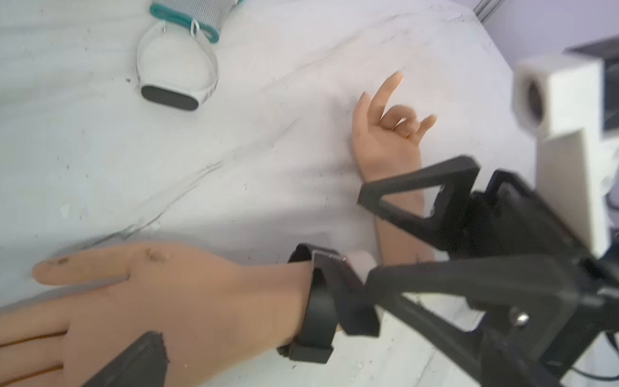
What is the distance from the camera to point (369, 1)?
20.85 inches

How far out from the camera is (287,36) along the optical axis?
0.398 meters

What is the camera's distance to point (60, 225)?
0.222 metres

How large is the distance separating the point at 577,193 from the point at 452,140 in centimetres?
32.0

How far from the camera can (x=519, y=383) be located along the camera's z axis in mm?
78

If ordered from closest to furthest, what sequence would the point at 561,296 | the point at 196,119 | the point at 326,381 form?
the point at 561,296
the point at 326,381
the point at 196,119

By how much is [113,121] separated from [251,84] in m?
0.135

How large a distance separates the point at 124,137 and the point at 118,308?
0.434 ft

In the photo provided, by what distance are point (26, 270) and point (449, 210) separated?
271 millimetres

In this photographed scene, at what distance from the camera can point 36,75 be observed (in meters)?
0.256

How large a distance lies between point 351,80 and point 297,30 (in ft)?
0.314

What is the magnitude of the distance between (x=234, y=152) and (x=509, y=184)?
22.3cm

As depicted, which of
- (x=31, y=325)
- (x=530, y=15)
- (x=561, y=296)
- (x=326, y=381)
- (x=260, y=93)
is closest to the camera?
(x=561, y=296)

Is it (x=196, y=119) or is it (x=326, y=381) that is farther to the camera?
(x=196, y=119)

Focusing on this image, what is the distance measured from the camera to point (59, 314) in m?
0.187

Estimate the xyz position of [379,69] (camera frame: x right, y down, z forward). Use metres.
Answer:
(0.104, -0.171, 0.449)

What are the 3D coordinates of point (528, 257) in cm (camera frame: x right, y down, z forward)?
(9.7, 2.6, 13.6)

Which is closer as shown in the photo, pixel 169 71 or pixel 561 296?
pixel 561 296

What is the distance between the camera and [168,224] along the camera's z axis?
24.8 centimetres

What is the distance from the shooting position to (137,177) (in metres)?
0.254

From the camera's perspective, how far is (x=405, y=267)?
0.149 meters

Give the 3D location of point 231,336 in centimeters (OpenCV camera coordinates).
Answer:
(-4.4, 7.5, 18.9)

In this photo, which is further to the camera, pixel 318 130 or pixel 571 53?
pixel 318 130
